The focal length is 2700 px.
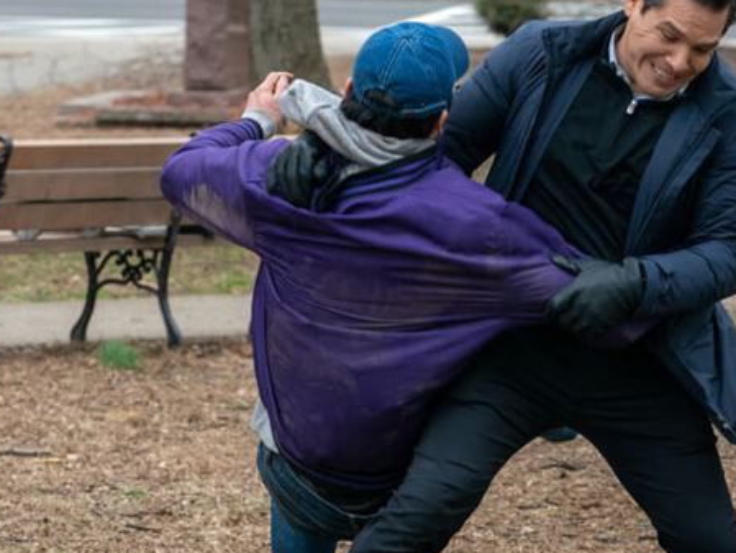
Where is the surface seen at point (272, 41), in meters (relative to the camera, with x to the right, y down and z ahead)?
(-0.52, -1.29, 14.88)

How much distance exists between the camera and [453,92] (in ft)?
16.1

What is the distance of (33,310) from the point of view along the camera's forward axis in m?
11.0

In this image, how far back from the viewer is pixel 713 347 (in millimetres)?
4949

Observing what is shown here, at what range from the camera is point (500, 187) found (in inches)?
195

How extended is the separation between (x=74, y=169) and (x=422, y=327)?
531 cm

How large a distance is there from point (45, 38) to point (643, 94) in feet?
75.1

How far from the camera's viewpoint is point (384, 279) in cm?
478

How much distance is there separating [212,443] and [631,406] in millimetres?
3680

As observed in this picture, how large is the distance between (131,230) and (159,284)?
234 mm

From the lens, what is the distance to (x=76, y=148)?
992 centimetres

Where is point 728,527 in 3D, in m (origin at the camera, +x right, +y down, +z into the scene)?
(0.67, 0.46, 5.04)

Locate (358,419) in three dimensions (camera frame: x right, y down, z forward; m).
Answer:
(-0.02, 0.26, 4.86)

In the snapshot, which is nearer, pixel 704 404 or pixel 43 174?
pixel 704 404

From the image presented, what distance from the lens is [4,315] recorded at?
10.8 m

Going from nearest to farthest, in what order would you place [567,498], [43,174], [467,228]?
[467,228]
[567,498]
[43,174]

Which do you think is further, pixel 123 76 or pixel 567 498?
pixel 123 76

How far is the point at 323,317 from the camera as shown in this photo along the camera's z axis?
15.8ft

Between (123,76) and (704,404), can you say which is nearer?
(704,404)

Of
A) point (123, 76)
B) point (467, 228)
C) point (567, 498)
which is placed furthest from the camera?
point (123, 76)

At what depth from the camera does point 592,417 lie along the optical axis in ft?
16.3

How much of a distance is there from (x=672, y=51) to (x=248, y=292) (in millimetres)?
6758

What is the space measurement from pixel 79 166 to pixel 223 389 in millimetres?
1115
